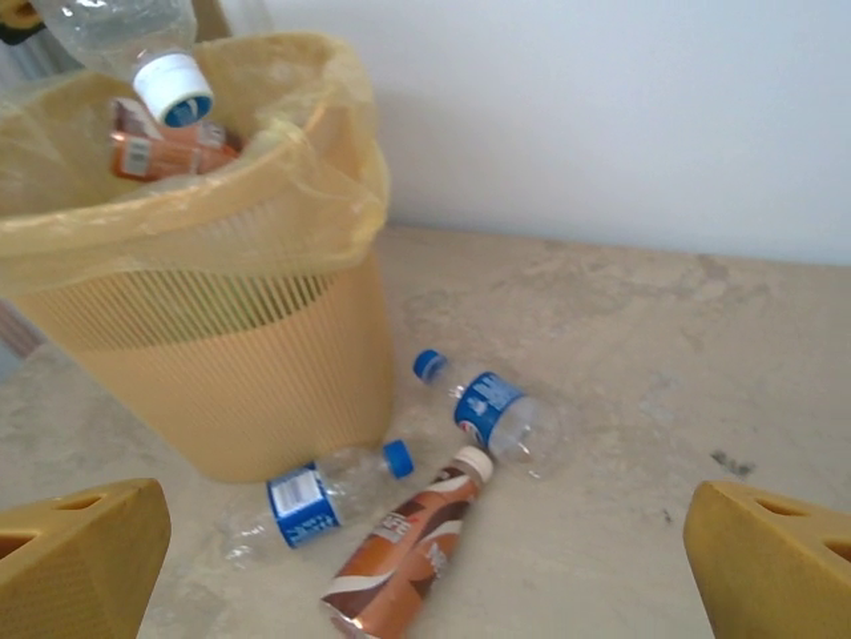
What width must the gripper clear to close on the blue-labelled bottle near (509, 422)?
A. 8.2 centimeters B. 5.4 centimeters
B
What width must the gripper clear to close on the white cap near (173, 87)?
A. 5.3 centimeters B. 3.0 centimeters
B
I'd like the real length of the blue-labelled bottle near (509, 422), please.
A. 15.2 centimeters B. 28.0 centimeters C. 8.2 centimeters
A
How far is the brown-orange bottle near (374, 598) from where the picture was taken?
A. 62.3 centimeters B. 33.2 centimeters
B
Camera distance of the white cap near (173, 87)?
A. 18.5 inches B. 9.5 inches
B
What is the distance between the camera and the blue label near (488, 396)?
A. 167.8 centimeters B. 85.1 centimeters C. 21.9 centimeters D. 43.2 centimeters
D
